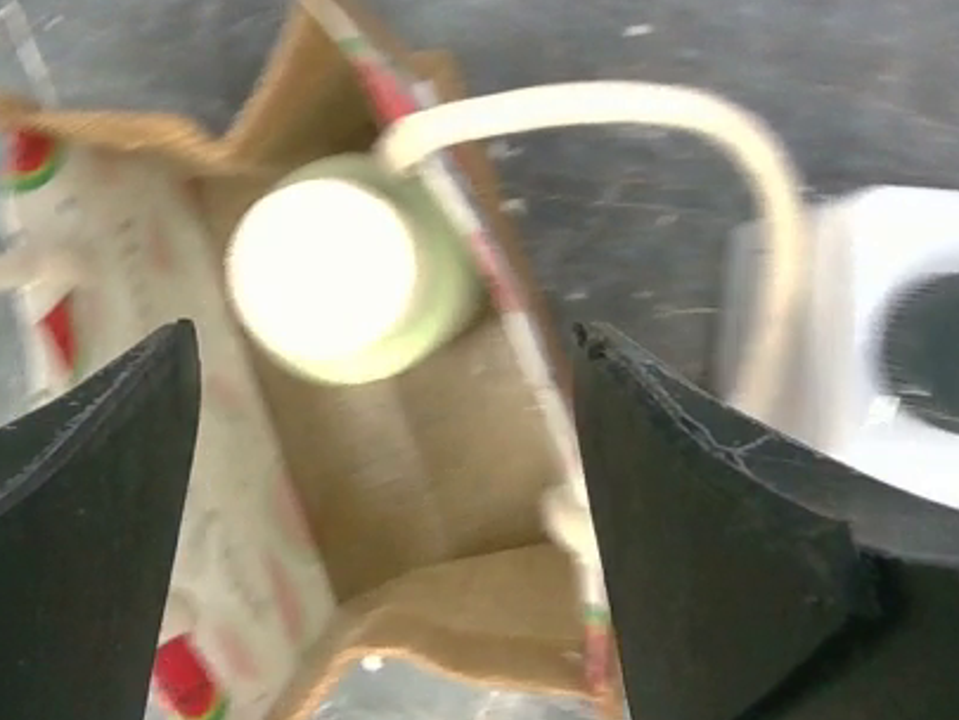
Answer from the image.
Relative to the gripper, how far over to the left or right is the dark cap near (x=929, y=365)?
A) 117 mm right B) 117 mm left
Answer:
A
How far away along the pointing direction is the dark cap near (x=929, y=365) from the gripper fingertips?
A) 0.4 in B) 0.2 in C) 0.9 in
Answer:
C
